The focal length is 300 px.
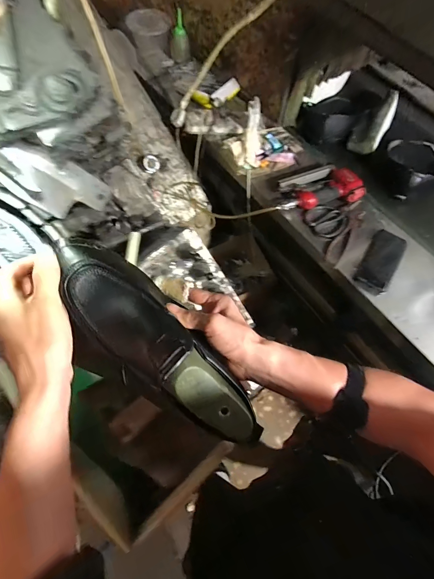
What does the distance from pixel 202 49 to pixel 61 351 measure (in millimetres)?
1137

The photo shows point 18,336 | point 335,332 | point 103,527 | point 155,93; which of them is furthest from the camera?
point 335,332

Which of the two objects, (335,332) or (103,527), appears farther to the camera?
(335,332)

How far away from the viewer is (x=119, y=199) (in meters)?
0.883

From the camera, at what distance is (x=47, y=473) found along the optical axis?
0.258 metres

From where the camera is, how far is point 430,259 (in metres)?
0.811

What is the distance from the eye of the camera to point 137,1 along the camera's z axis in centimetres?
113.8

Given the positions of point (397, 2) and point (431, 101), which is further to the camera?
point (431, 101)

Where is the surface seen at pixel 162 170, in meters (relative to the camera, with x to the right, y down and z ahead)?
(-0.180, -0.388, 1.002)

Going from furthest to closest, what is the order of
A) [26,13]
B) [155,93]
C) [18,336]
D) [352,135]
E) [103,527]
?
[155,93] → [352,135] → [103,527] → [26,13] → [18,336]

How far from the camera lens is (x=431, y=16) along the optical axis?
1.819 ft

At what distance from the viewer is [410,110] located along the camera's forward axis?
1048 millimetres

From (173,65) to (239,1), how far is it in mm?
386

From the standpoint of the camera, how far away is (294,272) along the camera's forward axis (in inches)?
58.40

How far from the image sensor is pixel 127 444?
0.400 meters

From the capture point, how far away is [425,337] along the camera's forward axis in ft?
2.370

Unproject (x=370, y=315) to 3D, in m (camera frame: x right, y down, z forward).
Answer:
(0.404, 0.068, 0.801)

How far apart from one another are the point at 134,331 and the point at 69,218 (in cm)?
31.5

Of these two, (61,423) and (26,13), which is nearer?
(61,423)

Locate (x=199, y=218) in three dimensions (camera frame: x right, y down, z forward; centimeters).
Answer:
(-6.2, -25.9, 111.5)

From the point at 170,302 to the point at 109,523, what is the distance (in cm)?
50.3

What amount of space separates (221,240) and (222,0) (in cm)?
98.7

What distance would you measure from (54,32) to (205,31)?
2.464ft
